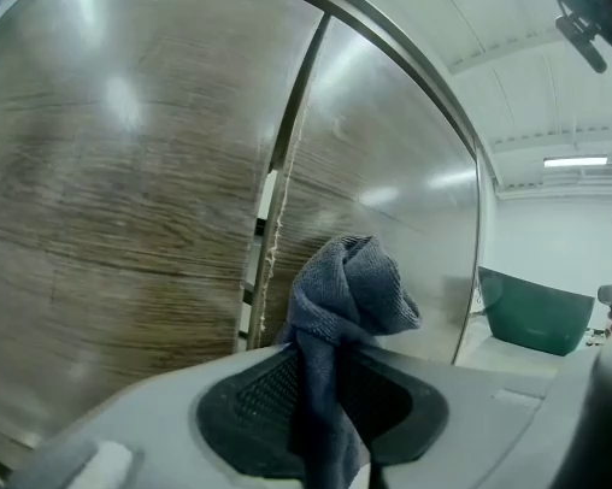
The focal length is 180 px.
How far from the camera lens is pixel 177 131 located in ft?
0.234

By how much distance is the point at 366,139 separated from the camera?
12.3 cm

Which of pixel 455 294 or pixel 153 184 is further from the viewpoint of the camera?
pixel 455 294

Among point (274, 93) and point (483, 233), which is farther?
point (483, 233)

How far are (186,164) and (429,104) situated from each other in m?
0.288

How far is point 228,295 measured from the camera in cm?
8.6

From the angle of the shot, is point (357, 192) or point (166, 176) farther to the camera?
point (357, 192)

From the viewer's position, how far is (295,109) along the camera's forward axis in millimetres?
99

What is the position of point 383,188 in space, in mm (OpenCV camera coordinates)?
(61, -45, 134)

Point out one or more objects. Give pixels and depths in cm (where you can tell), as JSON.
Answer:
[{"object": "green bin", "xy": [534, 307]}, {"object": "cloth", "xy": [341, 302], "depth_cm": 8.8}]

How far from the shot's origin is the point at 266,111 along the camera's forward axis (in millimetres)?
91

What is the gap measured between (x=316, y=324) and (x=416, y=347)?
5.69 inches

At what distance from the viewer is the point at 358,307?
93mm

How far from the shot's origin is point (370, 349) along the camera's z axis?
0.082m

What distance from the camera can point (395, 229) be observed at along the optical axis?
0.474ft

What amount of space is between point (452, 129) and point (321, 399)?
378 millimetres

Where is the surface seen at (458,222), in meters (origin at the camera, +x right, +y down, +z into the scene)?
(0.215, -0.035, 0.210)

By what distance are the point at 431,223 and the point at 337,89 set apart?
6.20 inches
